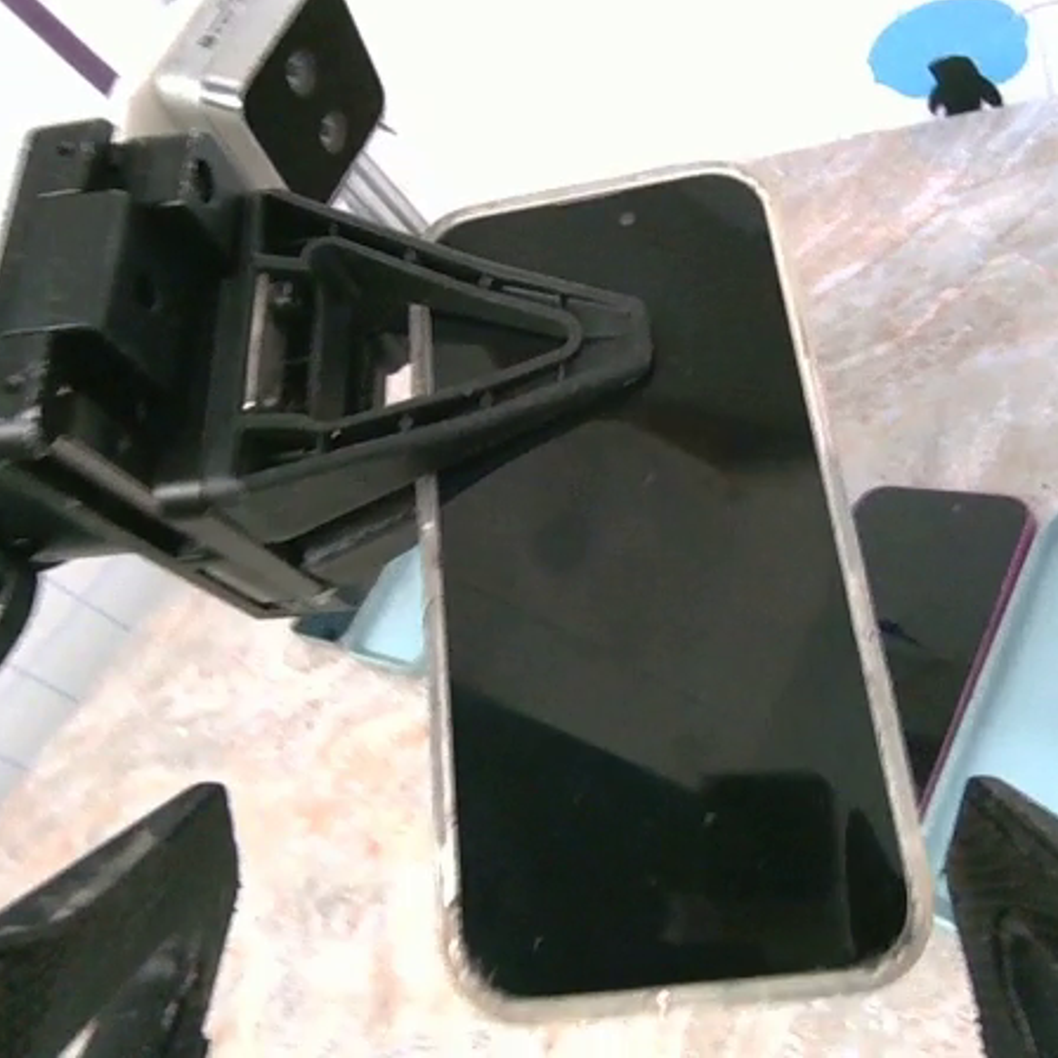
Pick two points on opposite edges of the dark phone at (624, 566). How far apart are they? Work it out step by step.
Physical span ≈ 14.1 cm
Edges: (564, 201), (694, 982)
Span in the image = √((694 − 564)² + (982 − 201)²) = 792 px
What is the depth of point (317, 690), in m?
0.537
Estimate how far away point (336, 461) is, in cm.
15.5
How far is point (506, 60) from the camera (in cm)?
68.6
